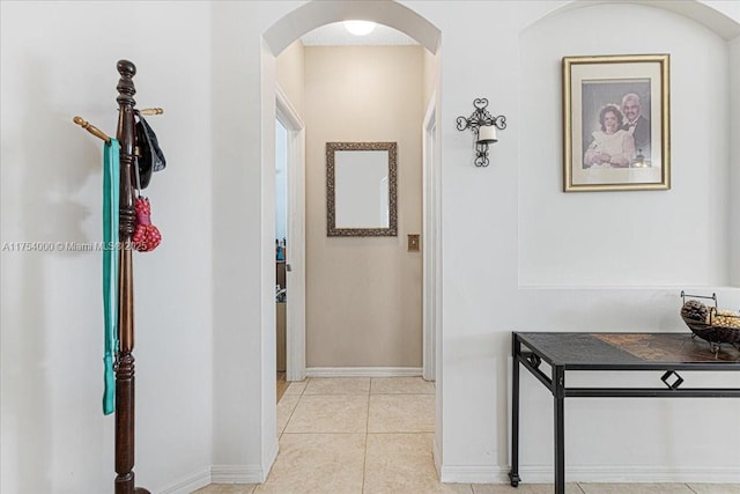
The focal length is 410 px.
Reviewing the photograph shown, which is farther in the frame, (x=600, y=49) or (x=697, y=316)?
(x=600, y=49)

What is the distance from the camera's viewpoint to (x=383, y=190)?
3.47 meters

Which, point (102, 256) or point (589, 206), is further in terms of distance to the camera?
point (589, 206)

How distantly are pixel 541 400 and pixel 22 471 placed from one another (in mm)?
2101

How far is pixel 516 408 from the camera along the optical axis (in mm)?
1958

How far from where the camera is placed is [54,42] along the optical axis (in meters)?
1.47

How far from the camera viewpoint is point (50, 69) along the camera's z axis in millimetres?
1455

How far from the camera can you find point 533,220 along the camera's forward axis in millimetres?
2109

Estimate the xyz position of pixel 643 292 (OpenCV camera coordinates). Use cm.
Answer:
(132, 22, 199)

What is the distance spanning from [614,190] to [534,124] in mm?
521

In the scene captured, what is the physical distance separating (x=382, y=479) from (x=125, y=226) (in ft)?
5.36

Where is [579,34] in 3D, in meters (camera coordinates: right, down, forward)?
(1.07, -1.09, 2.10)

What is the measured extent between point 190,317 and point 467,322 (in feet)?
4.36

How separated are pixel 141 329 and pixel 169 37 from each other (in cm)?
131

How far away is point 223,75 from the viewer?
6.60 feet

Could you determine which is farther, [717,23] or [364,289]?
[364,289]

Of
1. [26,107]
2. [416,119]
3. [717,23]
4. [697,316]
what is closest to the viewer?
[26,107]

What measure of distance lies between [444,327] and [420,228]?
1.54 m

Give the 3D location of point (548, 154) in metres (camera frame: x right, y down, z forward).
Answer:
(0.92, -0.47, 2.10)

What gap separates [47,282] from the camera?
4.77 ft

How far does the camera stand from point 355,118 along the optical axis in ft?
11.4

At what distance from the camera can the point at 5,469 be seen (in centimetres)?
132

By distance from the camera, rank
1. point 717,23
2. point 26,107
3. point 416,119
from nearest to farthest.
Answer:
point 26,107 → point 717,23 → point 416,119
